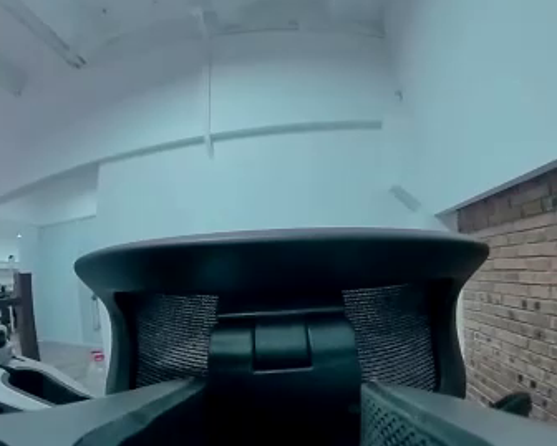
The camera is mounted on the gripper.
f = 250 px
> What's the camera depth reading for pixel <284, 159>, in cm?
Maybe 175 centimetres.
> Could you estimate how far pixel <158, 63> is from the camera, in cm?
It's about 196 centimetres away.
> Distance of pixel <130, 62> from the lens, in cm?
I'd estimate 201 centimetres.
> Pixel <58, 357> farther than pixel <514, 208> by, in cm?
Estimated 217 centimetres.
> What's the distance to pixel <290, 196> from the camera position, in cm?
Around 170 centimetres.
